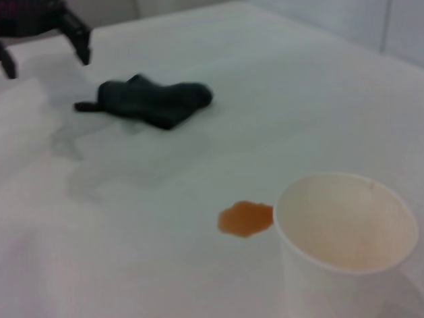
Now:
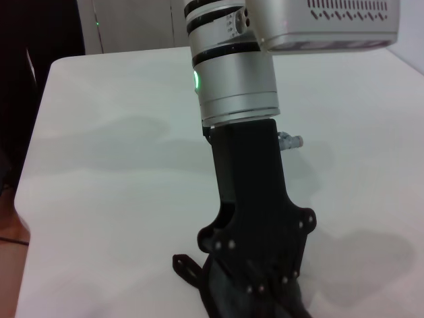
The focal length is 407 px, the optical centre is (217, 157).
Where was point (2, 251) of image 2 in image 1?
out of view
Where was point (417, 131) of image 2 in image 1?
[311, 58]
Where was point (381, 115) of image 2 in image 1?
[279, 52]
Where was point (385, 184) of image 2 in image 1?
[289, 99]
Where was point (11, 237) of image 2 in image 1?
out of view
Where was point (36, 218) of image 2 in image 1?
out of view
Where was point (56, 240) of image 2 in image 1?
out of view
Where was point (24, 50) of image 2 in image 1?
out of view
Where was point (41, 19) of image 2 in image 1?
out of view
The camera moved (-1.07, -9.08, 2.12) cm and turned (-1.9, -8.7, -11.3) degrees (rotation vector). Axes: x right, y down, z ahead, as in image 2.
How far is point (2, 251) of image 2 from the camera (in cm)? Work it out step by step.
In image 1: out of view, so can't triangulate
Estimated depth: about 124.6 cm
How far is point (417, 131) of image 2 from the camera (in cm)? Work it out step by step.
In image 1: (311, 58)
Lens distortion: small
Without the rotation = (311, 58) rotated by (1.9, 8.7, 11.3) degrees = (400, 66)
Shift in y = 66 - 131 = -65 px
Pixels from centre = 66 - 157 = -91 px
Depth = (focal length * move down - pixels from centre * move ahead) / shift = (407 * (-9.08) - (-91) * 2.12) / (-65) = (-3695.56 - (-192.92)) / (-65) = -3502.64 / (-65) = 53.9 cm
